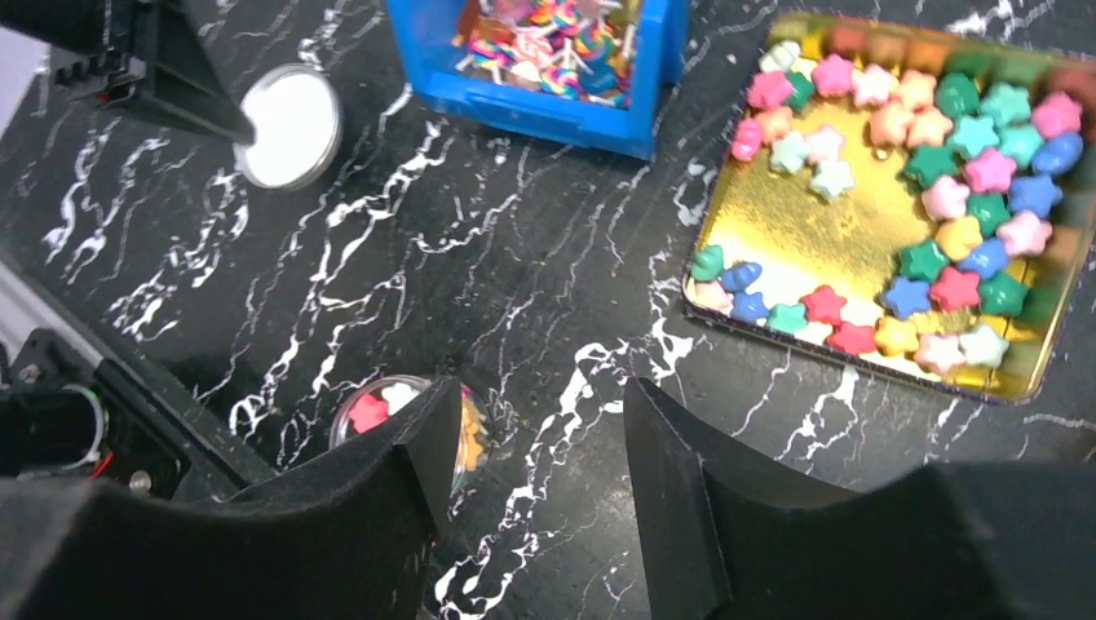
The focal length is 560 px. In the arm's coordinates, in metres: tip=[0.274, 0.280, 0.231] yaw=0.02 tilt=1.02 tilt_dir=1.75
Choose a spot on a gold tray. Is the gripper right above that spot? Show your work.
Gold tray: pixel (820, 242)
Spot straight below the gripper: (631, 386)
Gap right in the picture ≈ 0.114 m
Gap up in the picture ≈ 0.083 m
Picture right, in the arm's axes = (cos(yaw), sin(yaw)) = (cos(0.02), sin(0.02)) = (1.000, 0.020)
Picture up, in the arm's axes = (-sin(yaw), cos(yaw)) = (-0.020, 1.000)
Move = gap right × picture right + gap up × picture up = 0.114 × (1.000, 0.020) + 0.083 × (-0.020, 1.000) = (0.112, 0.085) m
Goal = tip + move = (0.274, 0.280) + (0.112, 0.085) = (0.386, 0.365) m
Length of the move = √(0.112² + 0.085²) = 0.141 m
Lined up (within 0.02 m)? 0.141 ≥ 0.02, so no
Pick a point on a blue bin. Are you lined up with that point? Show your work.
Blue bin: pixel (580, 123)
Spot straight below the gripper: (631, 386)
Gap right in the picture ≈ -0.017 m
Gap up in the picture ≈ 0.148 m
Picture right, in the arm's axes = (cos(yaw), sin(yaw)) = (cos(0.02), sin(0.02)) = (1.000, 0.020)
Picture up, in the arm's axes = (-sin(yaw), cos(yaw)) = (-0.020, 1.000)
Move = gap right × picture right + gap up × picture up = -0.017 × (1.000, 0.020) + 0.148 × (-0.020, 1.000) = (-0.020, 0.148) m
Goal = tip + move = (0.274, 0.280) + (-0.020, 0.148) = (0.254, 0.428) m
Length of the move = √((-0.020)² + 0.148²) = 0.149 m
Lined up (within 0.02 m)? 0.149 ≥ 0.02, so no
